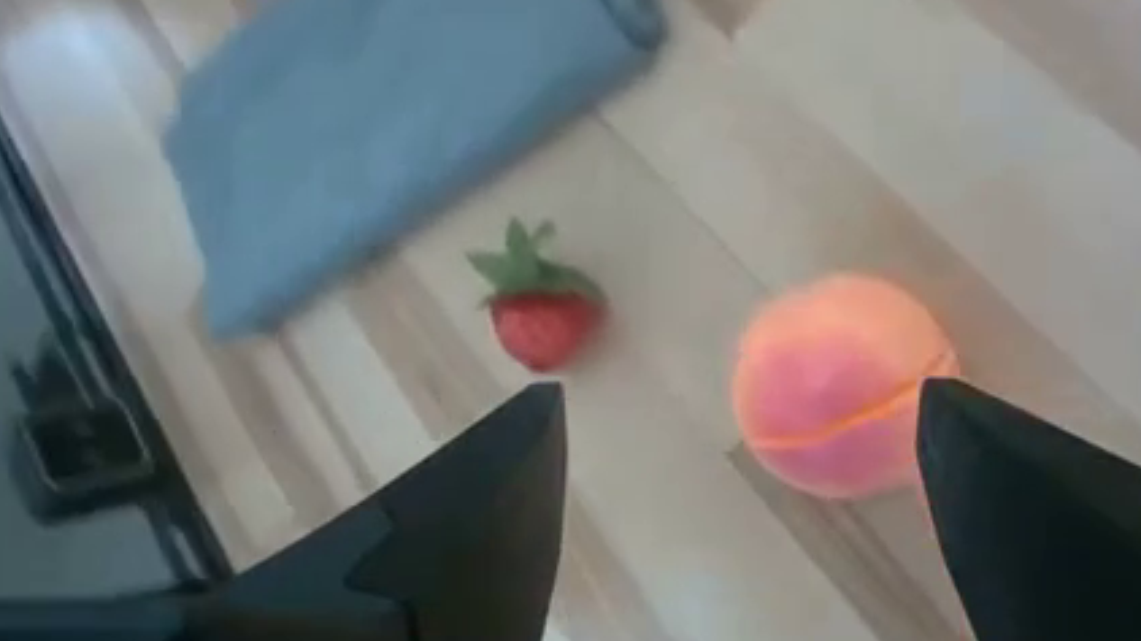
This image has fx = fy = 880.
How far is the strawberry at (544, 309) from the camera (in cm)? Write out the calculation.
True span ≈ 3.7 cm
Opposite edges: (503, 253), (577, 353)
Span in the image = √((577 − 503)² + (353 − 253)²) = 124 px
Depth = focal length × true span / span in the image = 880 × 3.7 / 124 = 26.3 cm
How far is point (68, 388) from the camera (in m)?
0.421
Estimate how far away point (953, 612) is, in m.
0.219
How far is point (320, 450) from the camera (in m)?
0.354
